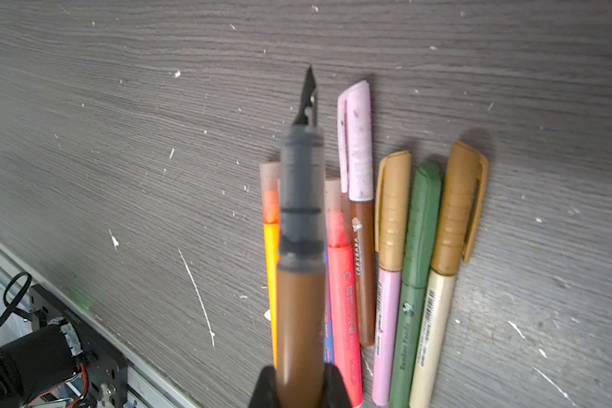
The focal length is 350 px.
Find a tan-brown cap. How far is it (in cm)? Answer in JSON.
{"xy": [464, 189], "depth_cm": 15.8}
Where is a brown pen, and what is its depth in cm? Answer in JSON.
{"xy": [353, 100], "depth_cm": 17.8}
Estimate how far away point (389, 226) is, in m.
0.18
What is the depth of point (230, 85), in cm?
23.6
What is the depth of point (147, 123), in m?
0.29
